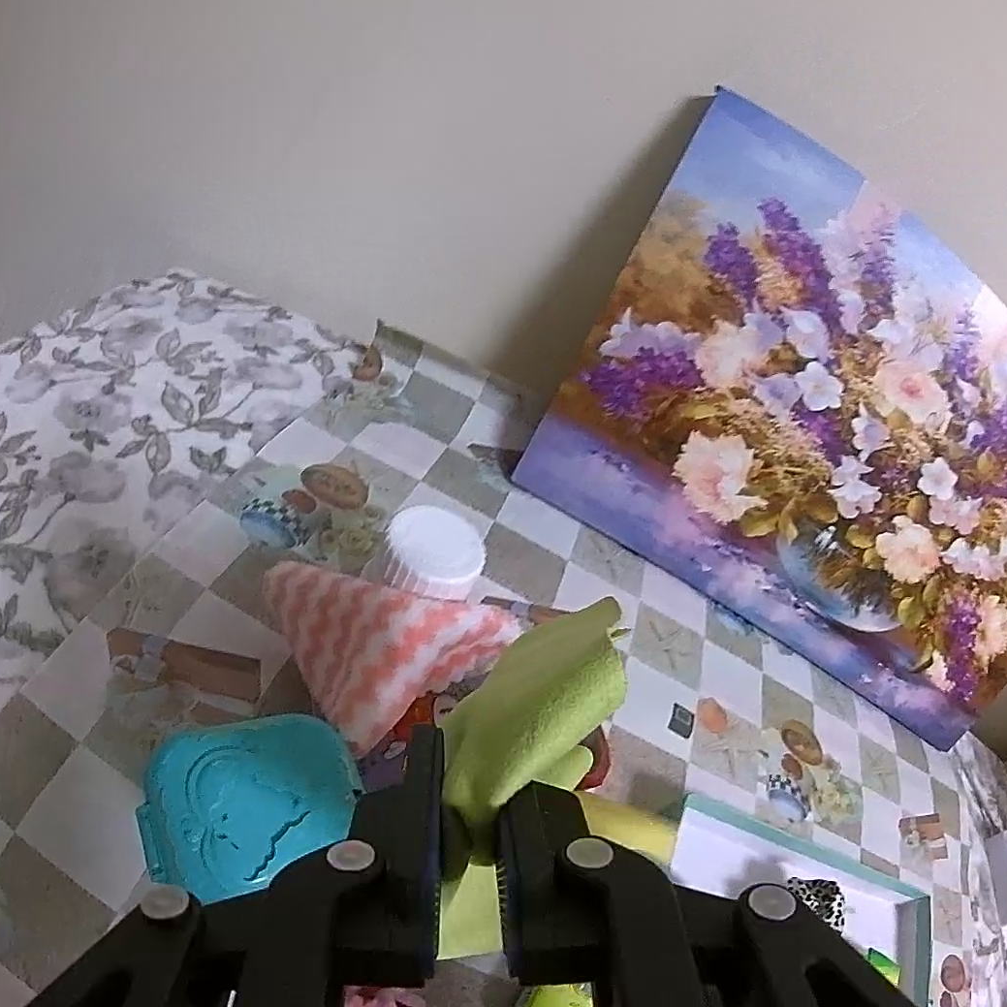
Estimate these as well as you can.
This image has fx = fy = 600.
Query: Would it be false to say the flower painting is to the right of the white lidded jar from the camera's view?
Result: No
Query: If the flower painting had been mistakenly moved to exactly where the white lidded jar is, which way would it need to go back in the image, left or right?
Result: Right
